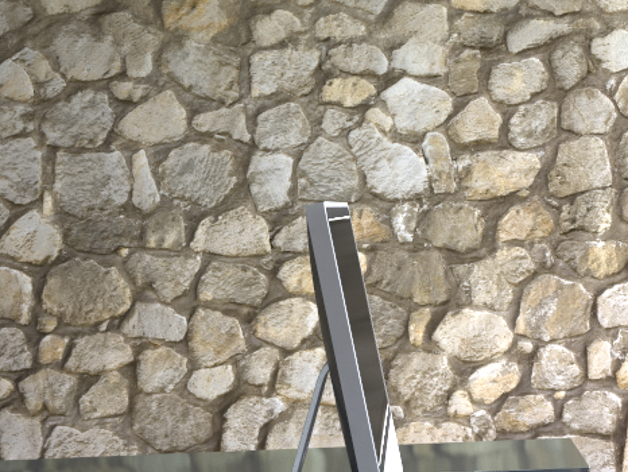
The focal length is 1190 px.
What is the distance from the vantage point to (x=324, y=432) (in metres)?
3.26

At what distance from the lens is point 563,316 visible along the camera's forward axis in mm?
3204

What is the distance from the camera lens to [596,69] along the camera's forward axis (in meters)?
3.19

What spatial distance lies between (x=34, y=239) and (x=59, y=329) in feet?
0.82

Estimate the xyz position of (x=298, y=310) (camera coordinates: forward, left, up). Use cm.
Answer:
(326, 4, -20)

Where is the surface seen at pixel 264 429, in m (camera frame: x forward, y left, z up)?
(3.28, 0.13, -0.51)

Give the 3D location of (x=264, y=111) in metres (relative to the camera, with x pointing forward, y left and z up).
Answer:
(3.26, 0.13, 0.34)

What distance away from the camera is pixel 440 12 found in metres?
3.20

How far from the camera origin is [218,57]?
3268mm

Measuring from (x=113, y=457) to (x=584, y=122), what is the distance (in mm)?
1524

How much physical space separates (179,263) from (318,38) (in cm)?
71

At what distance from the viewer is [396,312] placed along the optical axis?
3.24 metres

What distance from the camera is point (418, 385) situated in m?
3.24

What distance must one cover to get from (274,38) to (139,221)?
614 millimetres

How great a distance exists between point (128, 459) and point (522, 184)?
52.0 inches

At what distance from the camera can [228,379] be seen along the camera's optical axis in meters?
3.29

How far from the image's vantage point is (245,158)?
3.27 m

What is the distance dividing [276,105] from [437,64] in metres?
0.45
